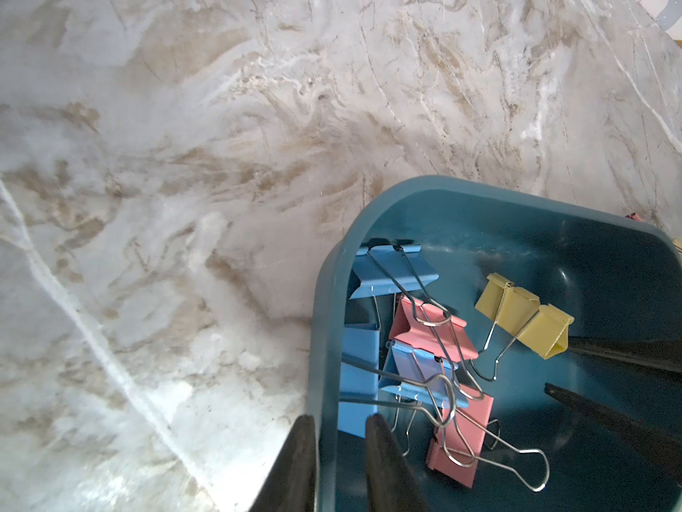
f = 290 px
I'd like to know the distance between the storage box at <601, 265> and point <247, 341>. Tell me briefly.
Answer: Around 0.242 meters, point to point.
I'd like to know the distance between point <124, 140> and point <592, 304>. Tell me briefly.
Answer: Around 0.311 meters, point to point.
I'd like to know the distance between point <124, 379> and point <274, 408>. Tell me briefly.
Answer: Around 0.071 meters, point to point.
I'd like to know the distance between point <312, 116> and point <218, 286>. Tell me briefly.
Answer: Around 0.104 meters, point to point.
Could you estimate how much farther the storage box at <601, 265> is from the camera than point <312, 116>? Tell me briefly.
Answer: Around 0.034 meters deeper.
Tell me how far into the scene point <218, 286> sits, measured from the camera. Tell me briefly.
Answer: Roughly 0.146 meters.
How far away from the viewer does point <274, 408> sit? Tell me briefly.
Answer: About 0.152 meters.
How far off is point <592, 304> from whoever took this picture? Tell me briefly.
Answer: Estimated at 0.214 meters.
